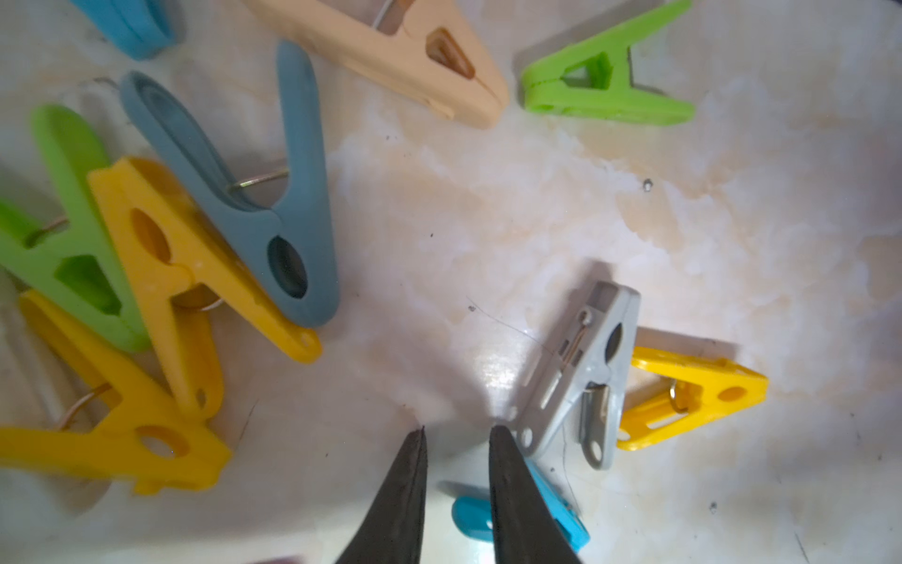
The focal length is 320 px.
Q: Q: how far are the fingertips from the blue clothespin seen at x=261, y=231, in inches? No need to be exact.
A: 3
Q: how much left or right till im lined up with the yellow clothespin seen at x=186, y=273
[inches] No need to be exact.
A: left by 2
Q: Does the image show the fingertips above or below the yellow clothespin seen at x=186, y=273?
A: below
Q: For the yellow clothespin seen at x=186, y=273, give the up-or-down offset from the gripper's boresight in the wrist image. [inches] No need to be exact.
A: up by 2
